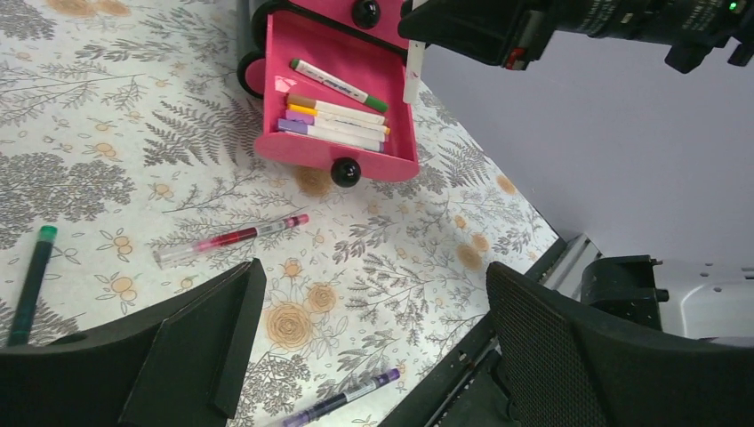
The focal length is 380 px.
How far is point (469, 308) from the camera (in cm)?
44.0
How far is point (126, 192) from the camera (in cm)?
31.6
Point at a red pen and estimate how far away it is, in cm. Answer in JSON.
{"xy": [173, 255], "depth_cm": 29.9}
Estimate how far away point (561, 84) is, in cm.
64.0
